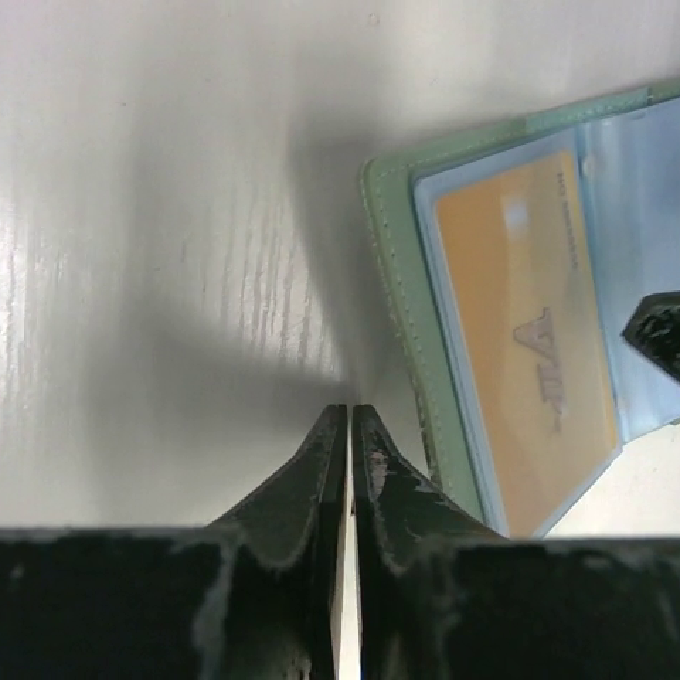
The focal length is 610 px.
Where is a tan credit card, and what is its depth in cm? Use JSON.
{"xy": [512, 220], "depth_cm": 13.9}
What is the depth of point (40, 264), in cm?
11.9
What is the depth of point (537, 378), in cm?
14.8
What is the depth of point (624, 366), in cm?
17.6
